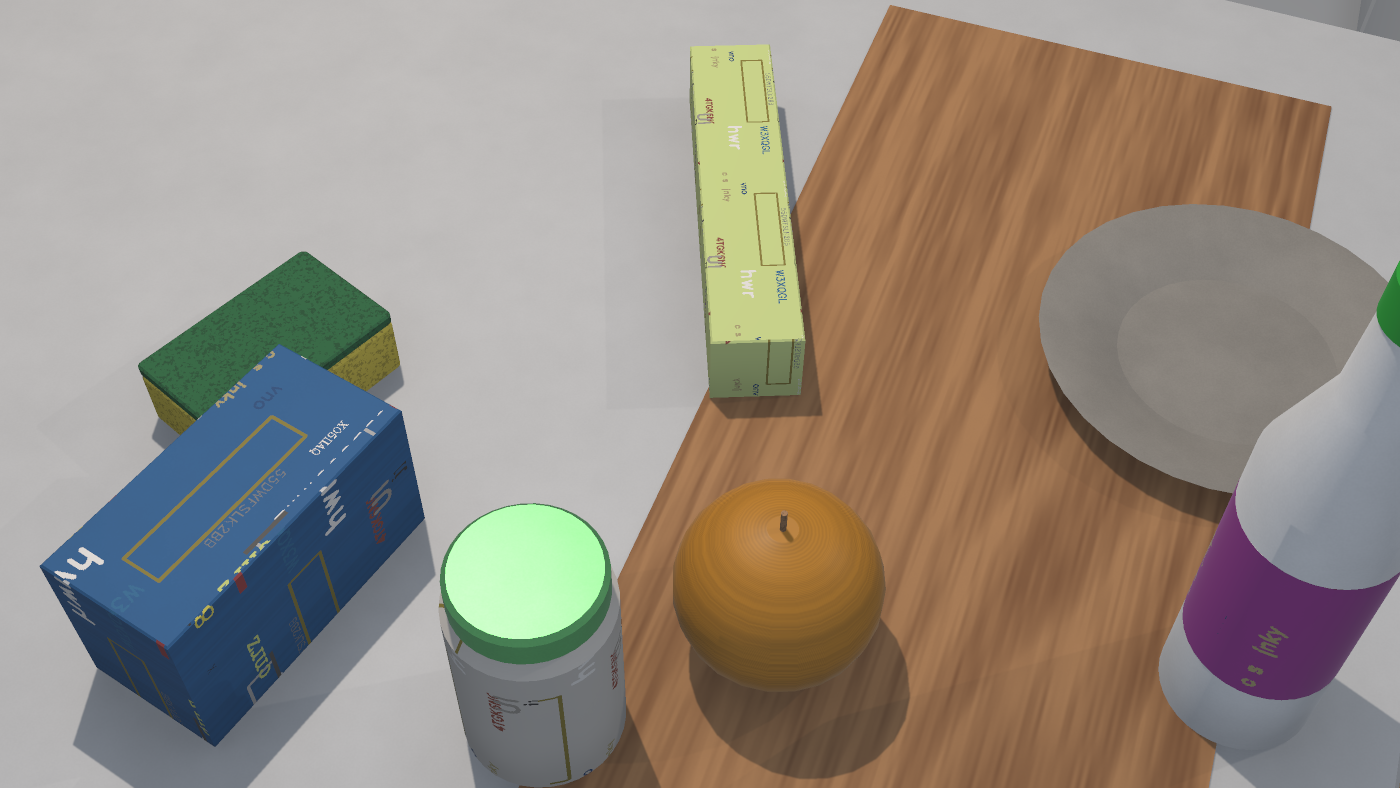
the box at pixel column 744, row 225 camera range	74.3cm.
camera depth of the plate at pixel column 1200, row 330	75.1cm.
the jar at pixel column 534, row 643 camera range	52.6cm.
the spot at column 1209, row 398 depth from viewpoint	72.5cm.
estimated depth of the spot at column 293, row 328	70.5cm.
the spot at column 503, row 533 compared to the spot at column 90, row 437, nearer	The spot at column 503, row 533.
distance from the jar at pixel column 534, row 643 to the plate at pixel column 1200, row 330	38.2cm.
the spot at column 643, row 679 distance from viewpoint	63.6cm.
